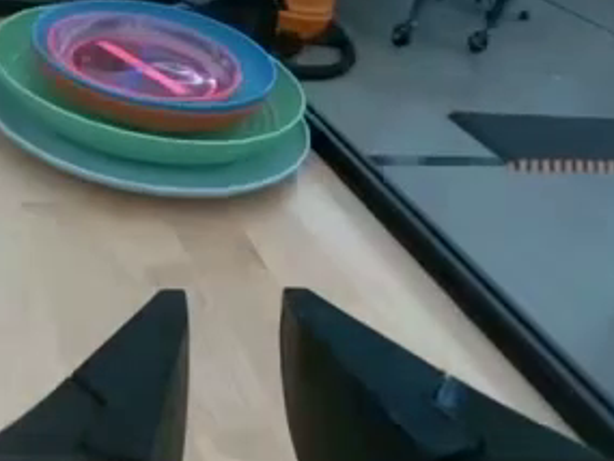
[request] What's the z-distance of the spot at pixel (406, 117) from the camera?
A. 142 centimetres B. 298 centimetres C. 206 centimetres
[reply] B
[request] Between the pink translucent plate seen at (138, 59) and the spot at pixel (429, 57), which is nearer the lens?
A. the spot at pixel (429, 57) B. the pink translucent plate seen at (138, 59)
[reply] B
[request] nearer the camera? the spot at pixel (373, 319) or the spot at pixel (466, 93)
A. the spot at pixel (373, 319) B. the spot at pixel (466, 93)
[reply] A
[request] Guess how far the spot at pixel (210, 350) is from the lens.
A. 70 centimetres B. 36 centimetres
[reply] B
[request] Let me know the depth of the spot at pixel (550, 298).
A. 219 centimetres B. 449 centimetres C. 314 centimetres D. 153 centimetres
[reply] A
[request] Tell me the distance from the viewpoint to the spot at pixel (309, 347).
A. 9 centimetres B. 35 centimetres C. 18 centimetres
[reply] A
